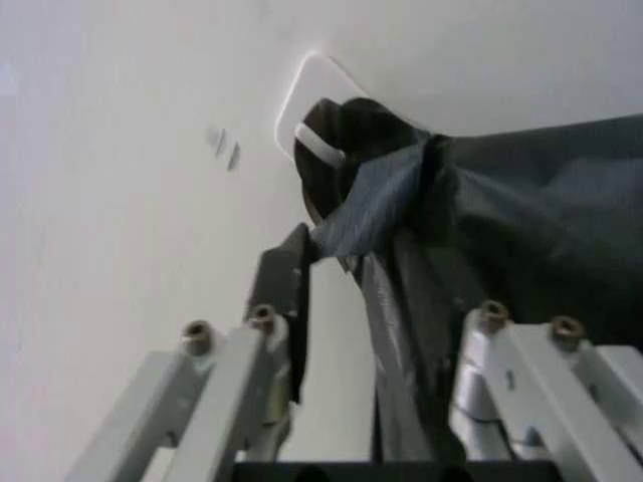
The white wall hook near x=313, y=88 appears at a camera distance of 8 inches.
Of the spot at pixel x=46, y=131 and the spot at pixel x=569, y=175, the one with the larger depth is the spot at pixel x=46, y=131.
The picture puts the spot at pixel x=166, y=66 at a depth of 9 inches.
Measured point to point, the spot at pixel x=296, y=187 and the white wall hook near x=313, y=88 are 2 inches apart.
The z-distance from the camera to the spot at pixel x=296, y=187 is 8 inches.
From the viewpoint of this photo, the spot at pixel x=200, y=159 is 9 inches away.
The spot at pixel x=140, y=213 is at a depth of 11 inches.
